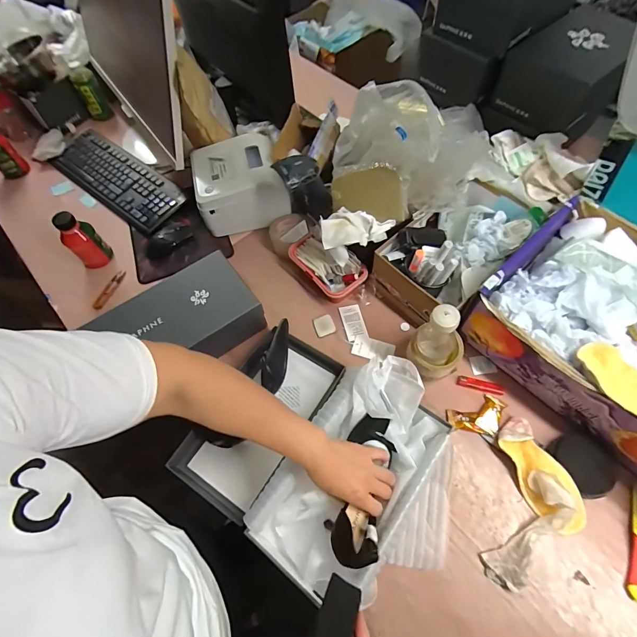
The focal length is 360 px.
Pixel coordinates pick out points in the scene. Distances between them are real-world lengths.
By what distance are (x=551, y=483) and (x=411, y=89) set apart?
2.222 ft

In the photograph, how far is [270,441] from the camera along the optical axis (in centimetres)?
43.0

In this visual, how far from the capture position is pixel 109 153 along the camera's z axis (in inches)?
35.86

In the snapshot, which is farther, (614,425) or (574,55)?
(574,55)

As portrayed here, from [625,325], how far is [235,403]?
22.33 inches

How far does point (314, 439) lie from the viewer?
447mm

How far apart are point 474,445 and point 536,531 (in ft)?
0.47

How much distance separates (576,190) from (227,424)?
28.21 inches

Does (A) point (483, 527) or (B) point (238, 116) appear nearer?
(A) point (483, 527)

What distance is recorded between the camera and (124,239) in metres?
0.85

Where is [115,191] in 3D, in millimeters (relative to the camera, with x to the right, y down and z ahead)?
(-492, -308, 872)

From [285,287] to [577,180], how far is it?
1.930 feet

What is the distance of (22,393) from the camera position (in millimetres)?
232

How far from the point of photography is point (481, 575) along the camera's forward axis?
0.51 metres

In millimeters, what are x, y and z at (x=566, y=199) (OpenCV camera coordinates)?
(457, -218, 650)

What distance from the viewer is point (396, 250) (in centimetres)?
68.2

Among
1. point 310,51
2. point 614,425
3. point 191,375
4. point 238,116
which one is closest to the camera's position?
point 191,375

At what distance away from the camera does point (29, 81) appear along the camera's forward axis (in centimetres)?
92.9

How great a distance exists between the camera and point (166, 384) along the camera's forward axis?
14.46 inches

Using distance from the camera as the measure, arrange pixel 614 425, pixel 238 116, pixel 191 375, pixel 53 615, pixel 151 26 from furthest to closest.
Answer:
pixel 238 116
pixel 151 26
pixel 614 425
pixel 191 375
pixel 53 615

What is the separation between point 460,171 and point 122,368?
61.5 cm

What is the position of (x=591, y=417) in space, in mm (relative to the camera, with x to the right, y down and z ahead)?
(418, 152, 538)

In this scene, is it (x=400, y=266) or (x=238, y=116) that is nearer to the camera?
(x=400, y=266)
